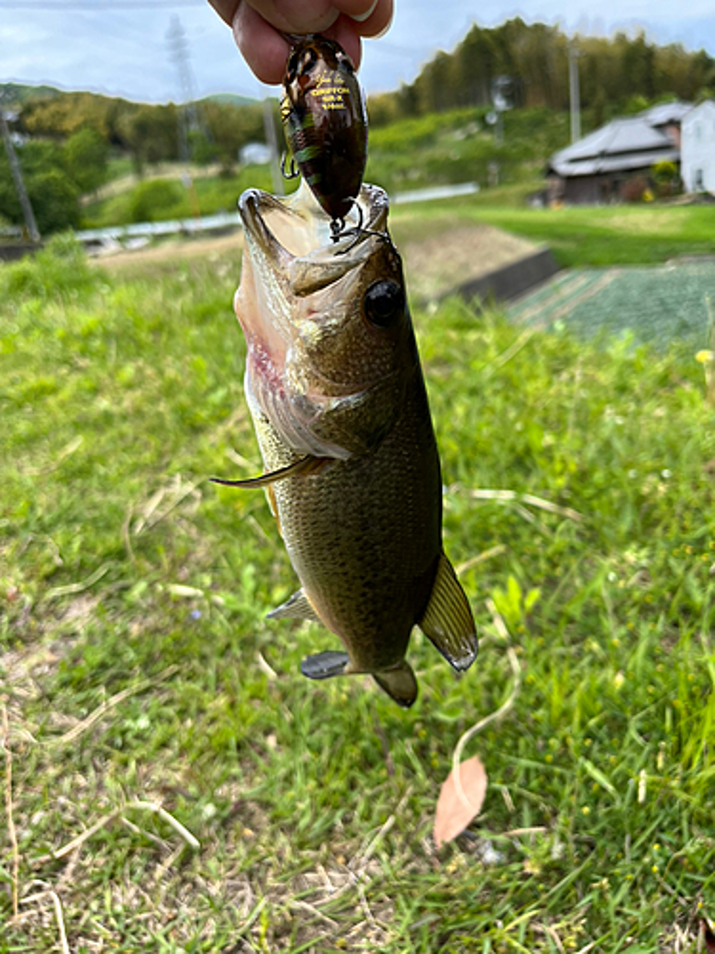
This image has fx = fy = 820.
what is distance between point <380, 615> and the fishing lure seen at <325, 124>
Report lengths in centimeters.
=> About 15.1 cm.
For the log: distance between point <395, 485> and point <323, 149>? Report lengths in centimeters.
=> About 10.0 cm.
How far back from the lens is point <395, 485>? Report lengths in centimeters.
=> About 25.6 cm.
Quick one: depth of point <323, 149>? Report lengths in centimeters.
=> About 22.0 cm.
Find which of the fishing lure seen at <325, 124> and point <380, 615> lies farther from the camera.
=> Point <380, 615>.
